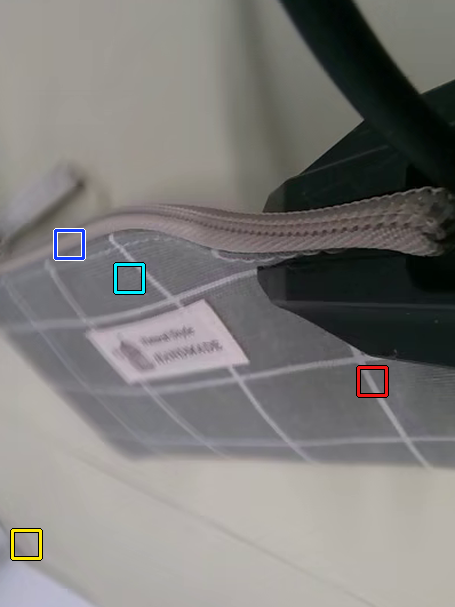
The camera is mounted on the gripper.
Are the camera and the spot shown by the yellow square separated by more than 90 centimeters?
no
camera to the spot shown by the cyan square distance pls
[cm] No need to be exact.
approximately 13 centimeters
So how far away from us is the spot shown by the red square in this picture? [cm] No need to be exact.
approximately 12 centimeters
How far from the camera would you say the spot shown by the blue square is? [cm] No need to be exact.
approximately 13 centimeters
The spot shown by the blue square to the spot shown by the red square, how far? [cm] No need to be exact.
approximately 9 centimeters
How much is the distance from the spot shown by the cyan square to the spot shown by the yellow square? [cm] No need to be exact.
approximately 52 centimeters
